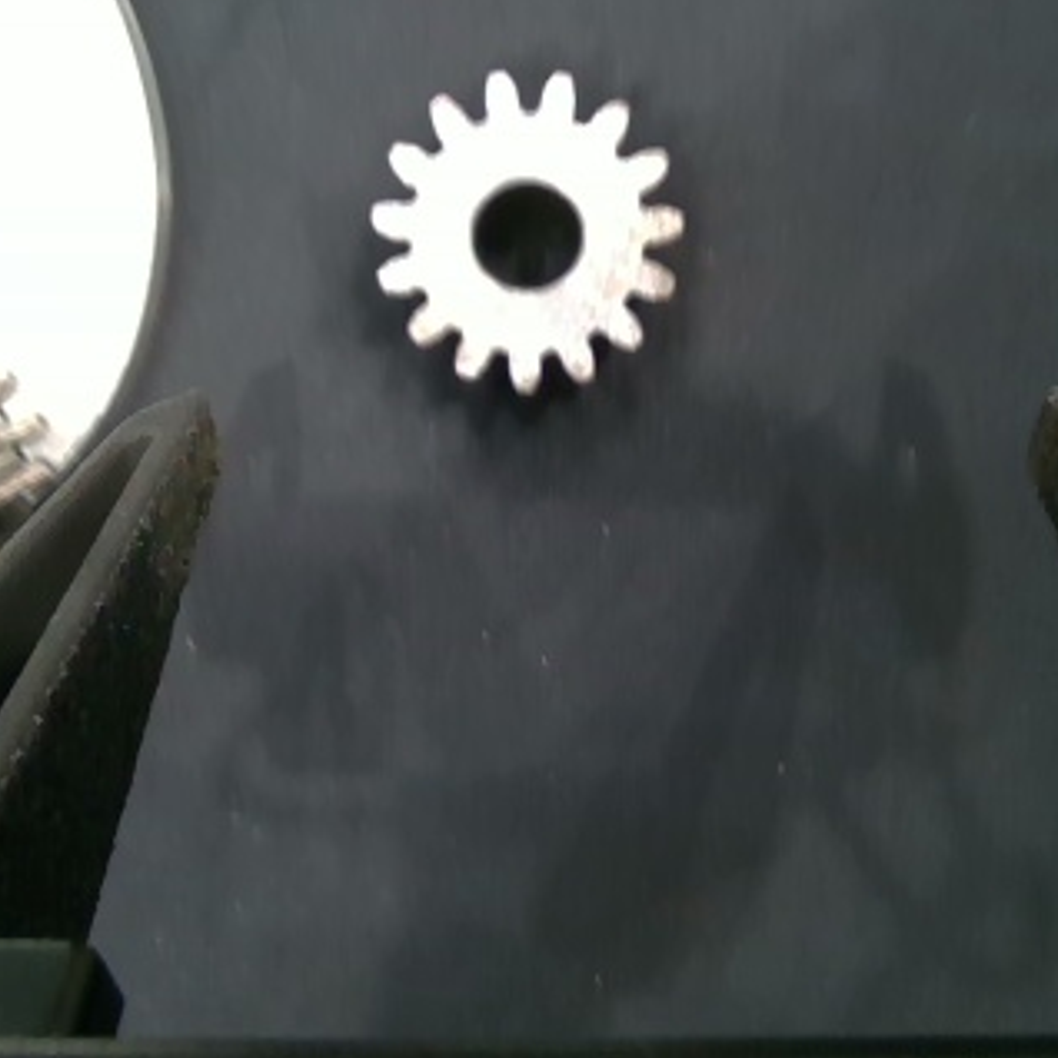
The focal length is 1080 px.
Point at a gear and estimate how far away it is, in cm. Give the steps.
Location: (520, 151)
Edge pixels: (384, 234), (677, 234)
Size in the image = 677 − 384 = 293 px
Real size ≈ 4.2 cm
Distance from the camera = focal length × real size / size in the image = 1080 × 4.2 / 293 = 15.5 cm
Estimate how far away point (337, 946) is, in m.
0.199
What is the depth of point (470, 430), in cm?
17.8
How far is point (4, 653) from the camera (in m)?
0.090
